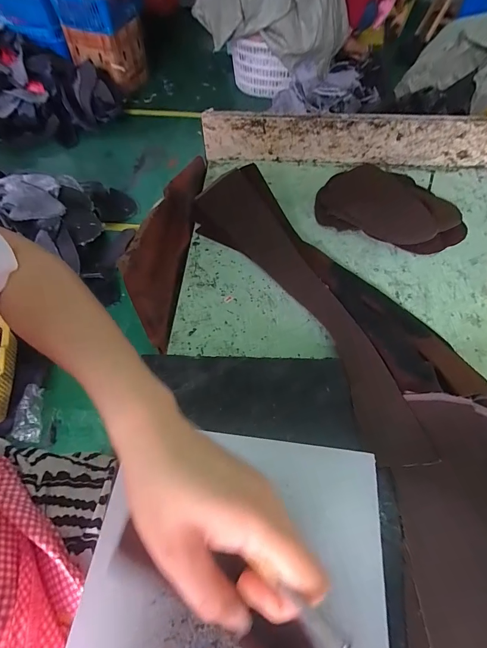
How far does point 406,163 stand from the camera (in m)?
0.55

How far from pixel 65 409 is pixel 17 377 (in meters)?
0.19

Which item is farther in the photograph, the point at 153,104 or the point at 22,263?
the point at 153,104

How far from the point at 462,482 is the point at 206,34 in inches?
107.18

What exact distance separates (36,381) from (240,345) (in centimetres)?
100.7

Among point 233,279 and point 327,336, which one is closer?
point 327,336

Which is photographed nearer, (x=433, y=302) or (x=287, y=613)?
(x=287, y=613)

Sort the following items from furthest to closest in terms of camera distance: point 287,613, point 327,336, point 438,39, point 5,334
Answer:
point 438,39 → point 5,334 → point 327,336 → point 287,613

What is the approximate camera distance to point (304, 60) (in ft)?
6.44

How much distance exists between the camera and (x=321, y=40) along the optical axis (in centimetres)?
189.3

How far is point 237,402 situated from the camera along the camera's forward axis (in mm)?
319

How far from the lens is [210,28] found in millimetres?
1982

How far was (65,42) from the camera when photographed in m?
1.95

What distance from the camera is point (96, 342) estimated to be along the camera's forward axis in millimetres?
251

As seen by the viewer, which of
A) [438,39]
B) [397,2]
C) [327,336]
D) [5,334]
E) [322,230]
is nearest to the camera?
[327,336]

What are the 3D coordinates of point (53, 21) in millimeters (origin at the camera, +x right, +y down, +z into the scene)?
(-1063, -1698, 1871)

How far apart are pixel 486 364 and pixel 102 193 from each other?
1746 millimetres

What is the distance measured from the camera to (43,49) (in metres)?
1.99

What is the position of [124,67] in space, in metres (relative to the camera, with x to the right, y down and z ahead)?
(-0.704, -1.516, 1.969)

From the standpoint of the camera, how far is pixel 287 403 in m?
0.32

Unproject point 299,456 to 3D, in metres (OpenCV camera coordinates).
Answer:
(0.044, 0.104, 0.262)

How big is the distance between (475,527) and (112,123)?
245.9 cm

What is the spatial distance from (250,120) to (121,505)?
0.53 metres
